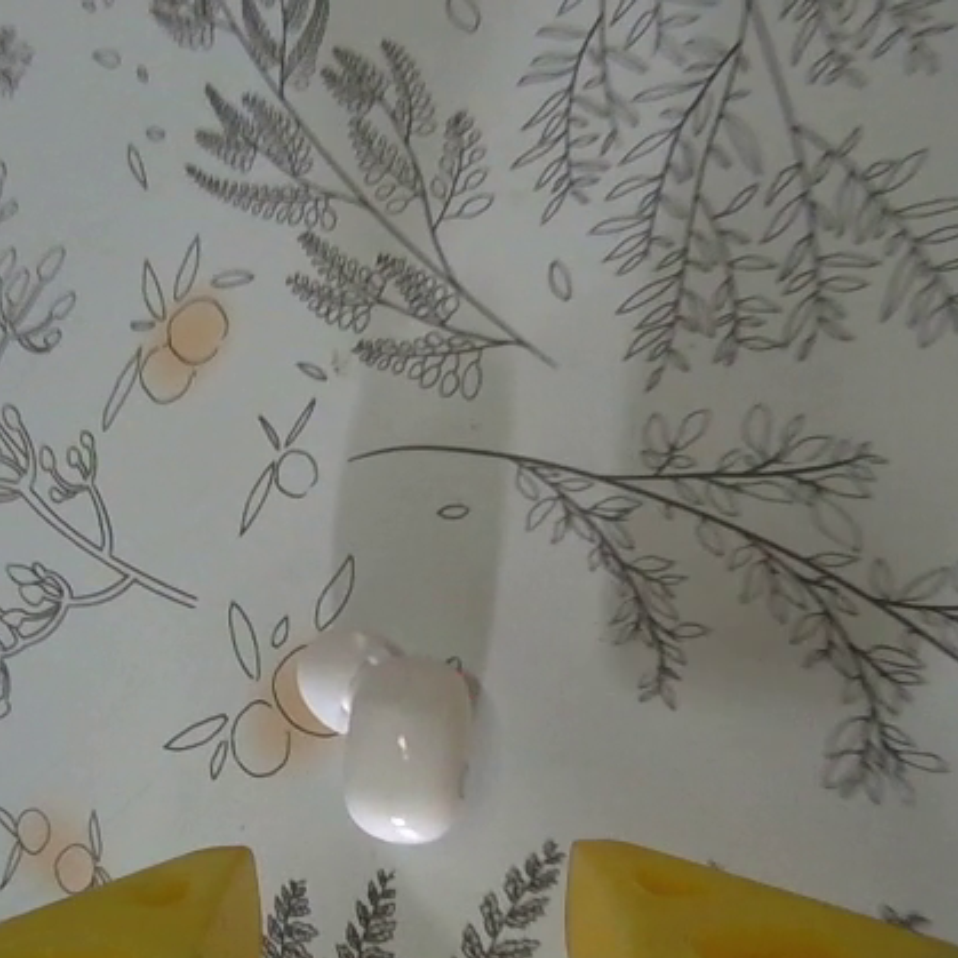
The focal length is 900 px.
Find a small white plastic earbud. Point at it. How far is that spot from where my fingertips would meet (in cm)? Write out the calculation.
Where the fingertips would meet: pixel (413, 888), depth ≈ 9.3 cm
Small white plastic earbud: pixel (398, 707), depth ≈ 10.3 cm
Ahead = object depth - fingertip depth = 10.3 - 9.3 = 1.0 cm
Right of the fingertips ≈ -0.2 cm
Down from the fingertips ≈ -1.7 cm
Straight-line distance = √(ahead² + right² + down²) = √(1.0² + (-0.2)² + (-1.7)²) = 2.0 cm
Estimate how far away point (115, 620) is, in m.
0.13
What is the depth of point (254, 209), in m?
0.14
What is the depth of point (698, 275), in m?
0.11
